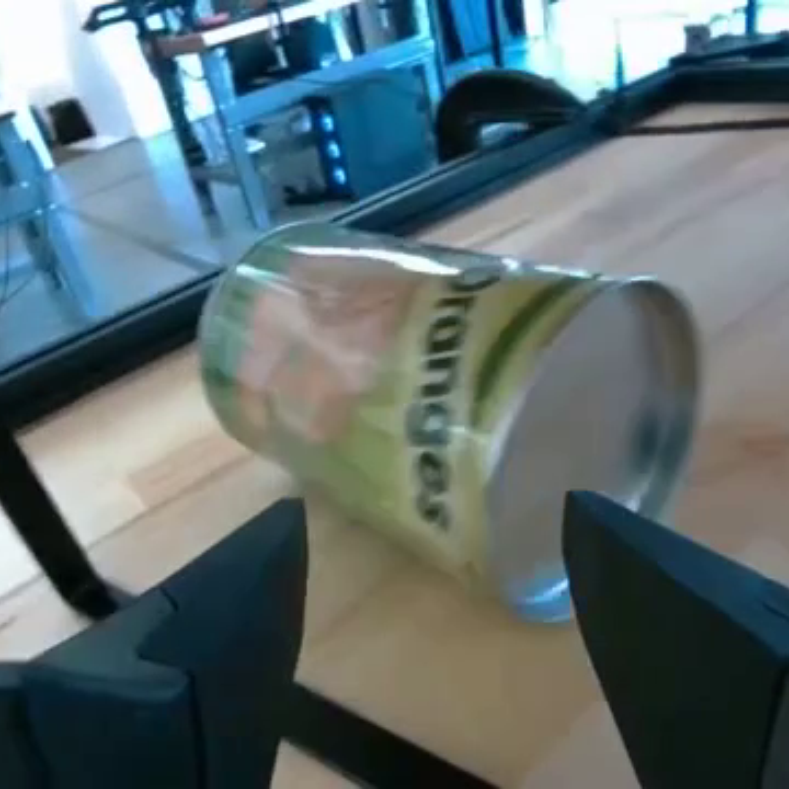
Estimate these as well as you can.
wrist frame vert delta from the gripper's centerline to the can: 1.6 cm up.
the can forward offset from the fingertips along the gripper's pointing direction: 2.0 cm.
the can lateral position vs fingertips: 0.7 cm right.
